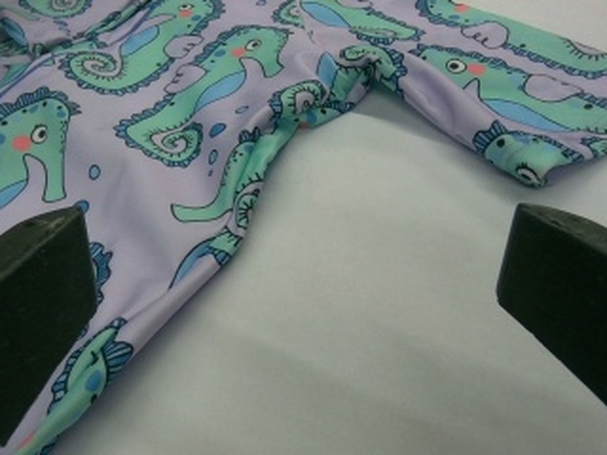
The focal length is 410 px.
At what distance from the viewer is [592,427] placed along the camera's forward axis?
107 millimetres

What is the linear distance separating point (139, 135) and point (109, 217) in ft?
0.148

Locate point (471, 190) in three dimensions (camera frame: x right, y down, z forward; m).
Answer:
(0.062, -0.014, 0.160)

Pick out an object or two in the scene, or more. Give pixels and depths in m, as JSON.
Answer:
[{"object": "sleeve", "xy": [530, 76], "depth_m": 0.202}]

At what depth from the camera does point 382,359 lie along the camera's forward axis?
0.394 feet

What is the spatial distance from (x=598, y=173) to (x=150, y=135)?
0.181m

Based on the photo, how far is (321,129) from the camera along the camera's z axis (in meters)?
0.188

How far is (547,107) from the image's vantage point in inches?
7.49

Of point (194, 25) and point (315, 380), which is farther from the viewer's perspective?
point (194, 25)

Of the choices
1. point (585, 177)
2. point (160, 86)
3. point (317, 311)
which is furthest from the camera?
point (160, 86)

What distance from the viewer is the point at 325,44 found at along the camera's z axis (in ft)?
0.711

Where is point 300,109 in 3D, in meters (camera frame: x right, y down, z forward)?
(-0.002, -0.050, 0.175)

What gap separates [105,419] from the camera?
0.365 ft

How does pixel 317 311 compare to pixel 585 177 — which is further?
pixel 585 177

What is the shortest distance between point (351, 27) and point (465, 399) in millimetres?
208

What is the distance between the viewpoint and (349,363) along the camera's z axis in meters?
0.120

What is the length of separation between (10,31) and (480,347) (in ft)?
1.017

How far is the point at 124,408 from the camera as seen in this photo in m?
0.113
